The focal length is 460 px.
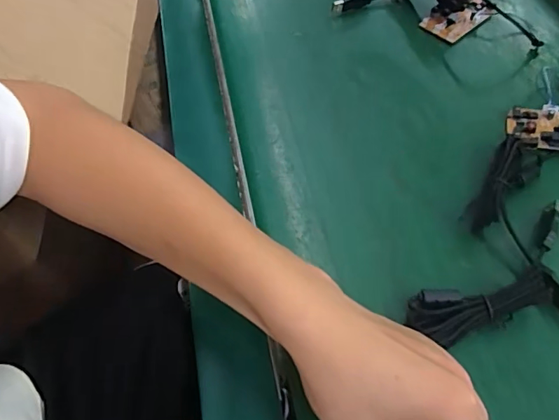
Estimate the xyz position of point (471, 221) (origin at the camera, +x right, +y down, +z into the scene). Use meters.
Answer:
(0.152, 0.009, 0.372)

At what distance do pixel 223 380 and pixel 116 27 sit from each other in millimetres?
447

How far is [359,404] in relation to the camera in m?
0.243

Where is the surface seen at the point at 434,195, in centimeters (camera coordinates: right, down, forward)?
(13.0, -1.3, 38.9)

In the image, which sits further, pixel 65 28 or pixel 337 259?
pixel 65 28

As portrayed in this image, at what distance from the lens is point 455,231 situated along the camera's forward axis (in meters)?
0.371

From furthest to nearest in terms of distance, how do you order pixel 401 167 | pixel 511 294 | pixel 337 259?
pixel 401 167
pixel 337 259
pixel 511 294

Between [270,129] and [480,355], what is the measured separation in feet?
0.834

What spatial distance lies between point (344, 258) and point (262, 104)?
0.614ft

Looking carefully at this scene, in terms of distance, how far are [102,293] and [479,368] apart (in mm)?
455

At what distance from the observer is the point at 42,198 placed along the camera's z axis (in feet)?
1.006

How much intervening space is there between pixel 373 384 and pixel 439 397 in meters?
0.032

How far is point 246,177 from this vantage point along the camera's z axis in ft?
1.334

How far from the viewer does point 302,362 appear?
252 mm

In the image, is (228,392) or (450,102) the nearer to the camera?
(228,392)

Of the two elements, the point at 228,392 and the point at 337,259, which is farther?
the point at 337,259

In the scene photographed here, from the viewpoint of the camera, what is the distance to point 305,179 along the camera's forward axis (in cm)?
40.2

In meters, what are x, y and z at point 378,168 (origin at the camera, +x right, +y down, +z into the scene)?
(0.086, -0.037, 0.405)

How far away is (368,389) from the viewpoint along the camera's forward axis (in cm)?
24.2

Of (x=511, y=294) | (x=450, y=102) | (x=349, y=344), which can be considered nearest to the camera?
(x=349, y=344)

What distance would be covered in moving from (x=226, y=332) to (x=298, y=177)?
0.472ft

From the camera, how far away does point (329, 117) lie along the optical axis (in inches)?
17.20

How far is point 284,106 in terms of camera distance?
1.483ft
